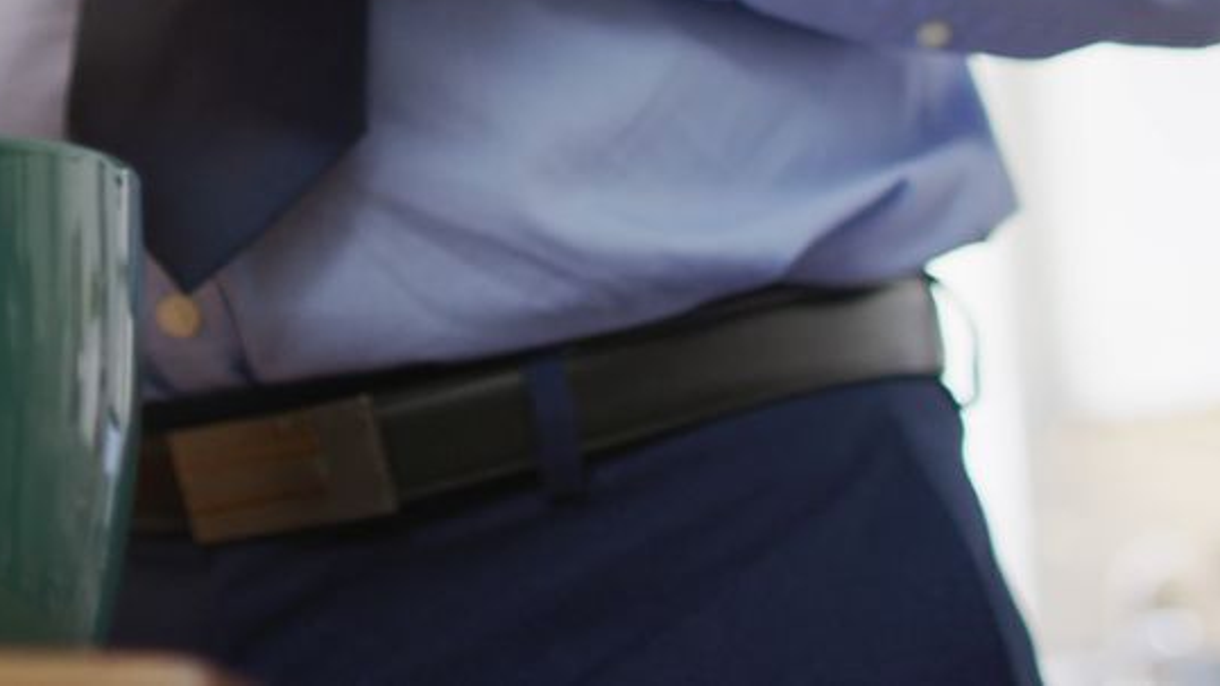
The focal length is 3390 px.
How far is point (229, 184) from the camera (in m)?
0.911
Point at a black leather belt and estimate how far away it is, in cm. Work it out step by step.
Position in the image: (496, 410)
Edges: (136, 492), (935, 322)
Span in pixels = sqrt((935 - 136)^2 + (492 - 322)^2) = 817 px
Physical span: about 21.9 cm
Depth = focal length * physical span / span in pixels = 3390 * 21.9 / 817 = 90.9 cm
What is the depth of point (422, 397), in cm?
90.7
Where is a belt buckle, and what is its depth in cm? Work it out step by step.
Position in the image: (284, 472)
Edges: (182, 483), (385, 460)
Span in pixels = sqrt((385 - 182)^2 + (483 - 460)^2) = 204 px
Physical span: about 5.6 cm
Depth = focal length * physical span / span in pixels = 3390 * 5.6 / 204 = 93.1 cm
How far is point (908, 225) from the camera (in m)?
0.954
